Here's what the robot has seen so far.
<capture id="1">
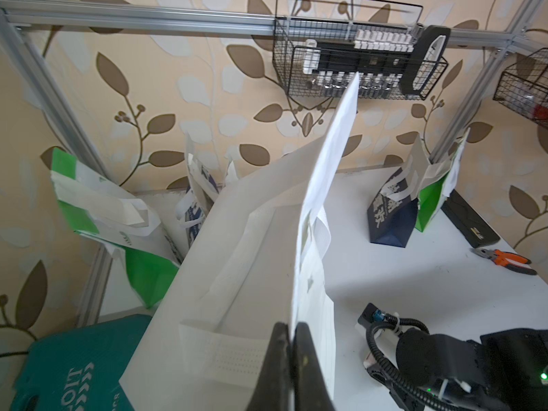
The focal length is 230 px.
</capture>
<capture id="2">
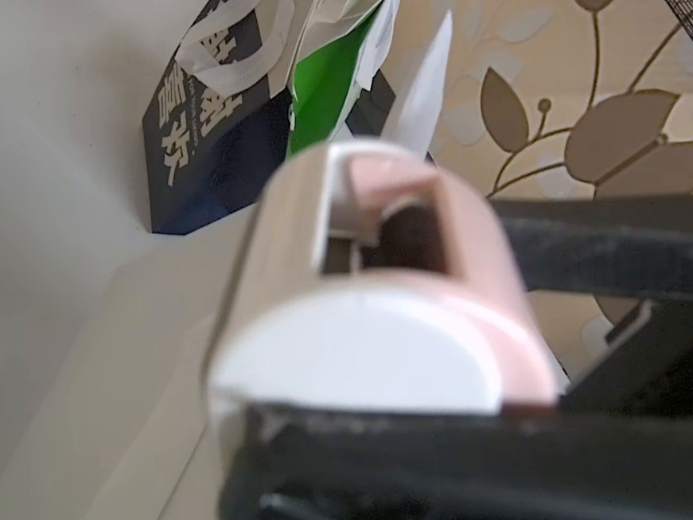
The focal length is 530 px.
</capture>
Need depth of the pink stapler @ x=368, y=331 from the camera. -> Approx. 5.4 cm.
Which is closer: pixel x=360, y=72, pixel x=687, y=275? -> Pixel x=687, y=275.
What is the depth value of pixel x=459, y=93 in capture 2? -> Approx. 80.0 cm.
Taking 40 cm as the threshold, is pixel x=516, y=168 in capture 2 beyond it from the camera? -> Yes.
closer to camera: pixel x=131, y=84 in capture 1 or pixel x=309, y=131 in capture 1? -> Pixel x=131, y=84 in capture 1.
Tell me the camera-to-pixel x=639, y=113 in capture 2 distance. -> Approx. 66.2 cm.
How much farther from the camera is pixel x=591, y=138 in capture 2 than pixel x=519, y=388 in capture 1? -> 48.8 cm.
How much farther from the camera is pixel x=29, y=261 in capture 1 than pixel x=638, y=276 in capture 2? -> 33.8 cm.
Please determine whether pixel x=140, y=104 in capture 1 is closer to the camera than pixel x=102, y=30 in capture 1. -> No.
